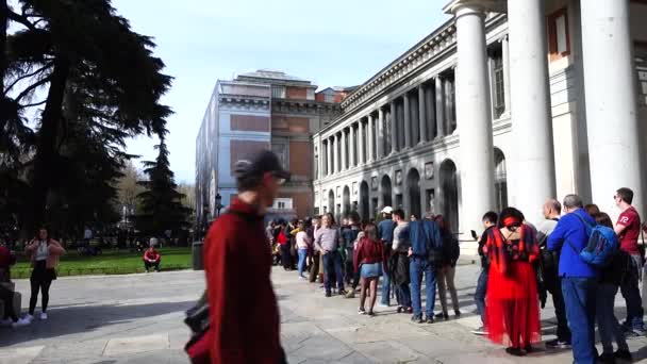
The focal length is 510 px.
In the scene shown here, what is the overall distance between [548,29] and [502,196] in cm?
912

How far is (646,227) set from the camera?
8.09 meters

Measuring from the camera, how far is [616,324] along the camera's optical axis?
224 inches

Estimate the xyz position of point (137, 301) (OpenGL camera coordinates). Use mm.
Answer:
(-4465, -2879, -12188)

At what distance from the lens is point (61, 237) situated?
4109 centimetres

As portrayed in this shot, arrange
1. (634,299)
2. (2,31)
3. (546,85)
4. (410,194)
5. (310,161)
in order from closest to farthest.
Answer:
(634,299), (546,85), (2,31), (410,194), (310,161)

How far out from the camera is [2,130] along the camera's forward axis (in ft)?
86.6

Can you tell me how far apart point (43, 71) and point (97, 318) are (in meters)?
26.0

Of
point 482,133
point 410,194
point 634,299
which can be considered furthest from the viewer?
point 410,194

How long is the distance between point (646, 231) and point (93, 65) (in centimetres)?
2747

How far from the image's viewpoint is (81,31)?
24.8 meters

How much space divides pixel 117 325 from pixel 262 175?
7643 mm

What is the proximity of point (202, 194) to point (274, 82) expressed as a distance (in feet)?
67.1

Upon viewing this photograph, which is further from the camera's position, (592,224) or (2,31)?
(2,31)

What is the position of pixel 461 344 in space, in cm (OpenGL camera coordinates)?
(183, -216, -673)

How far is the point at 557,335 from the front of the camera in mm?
6797

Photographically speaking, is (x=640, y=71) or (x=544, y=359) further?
(x=640, y=71)

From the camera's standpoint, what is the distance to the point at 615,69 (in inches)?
480

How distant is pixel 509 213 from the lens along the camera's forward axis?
6.32 meters

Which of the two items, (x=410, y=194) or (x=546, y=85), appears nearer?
(x=546, y=85)

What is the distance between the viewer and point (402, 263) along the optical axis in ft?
30.2

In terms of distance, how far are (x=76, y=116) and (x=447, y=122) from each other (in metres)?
25.7

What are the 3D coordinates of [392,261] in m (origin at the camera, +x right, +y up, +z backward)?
(1.29, -1.49, -9.51)
